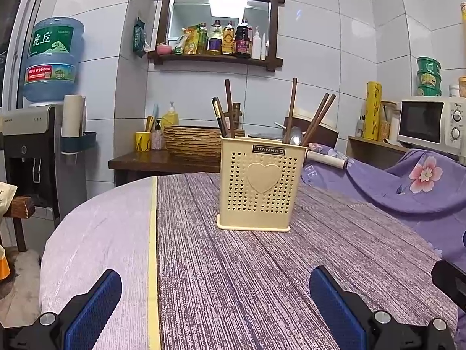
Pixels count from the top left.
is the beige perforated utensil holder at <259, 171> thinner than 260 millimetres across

Yes.

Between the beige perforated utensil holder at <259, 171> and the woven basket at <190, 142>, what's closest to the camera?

Looks like the beige perforated utensil holder.

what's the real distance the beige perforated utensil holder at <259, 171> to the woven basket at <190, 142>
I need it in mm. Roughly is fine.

That's roughly 632 millimetres.

